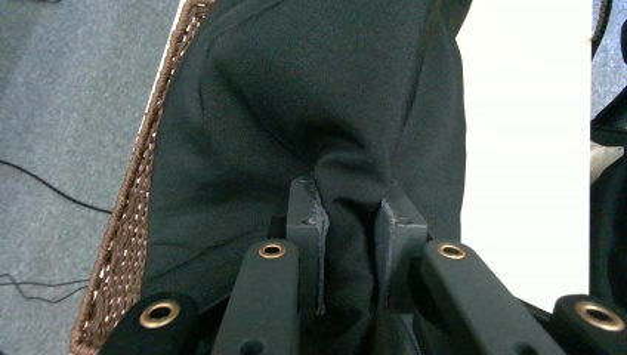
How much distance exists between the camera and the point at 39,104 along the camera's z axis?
1345 millimetres

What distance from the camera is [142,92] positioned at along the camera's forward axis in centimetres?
129.3

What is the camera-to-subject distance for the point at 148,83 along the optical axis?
129.9cm

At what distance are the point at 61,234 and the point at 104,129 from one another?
432 millimetres

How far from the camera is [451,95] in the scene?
0.125 meters

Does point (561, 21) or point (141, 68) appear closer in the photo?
point (561, 21)

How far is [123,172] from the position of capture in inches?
48.26

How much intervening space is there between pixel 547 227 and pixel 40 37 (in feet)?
6.420

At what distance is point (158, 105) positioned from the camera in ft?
1.135

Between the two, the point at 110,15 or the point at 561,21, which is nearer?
the point at 561,21

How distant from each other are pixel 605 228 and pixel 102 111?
155.9cm

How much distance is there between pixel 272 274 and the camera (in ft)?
0.205

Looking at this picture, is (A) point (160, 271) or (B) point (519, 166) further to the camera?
(B) point (519, 166)

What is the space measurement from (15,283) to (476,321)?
1.649 meters

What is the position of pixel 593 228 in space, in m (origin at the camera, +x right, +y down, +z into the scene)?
(0.370, 0.067, 0.421)

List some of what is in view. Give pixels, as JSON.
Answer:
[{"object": "cloth", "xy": [311, 133]}]

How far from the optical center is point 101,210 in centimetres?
120.5

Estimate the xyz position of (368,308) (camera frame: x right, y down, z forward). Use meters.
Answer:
(0.014, 0.033, 0.080)
